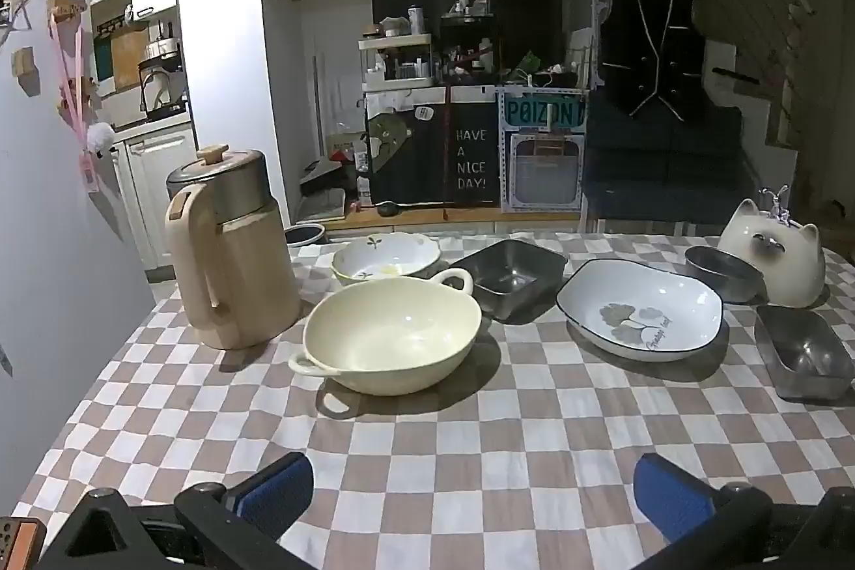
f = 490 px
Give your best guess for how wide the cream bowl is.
17.7 cm

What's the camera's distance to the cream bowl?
54.5 cm

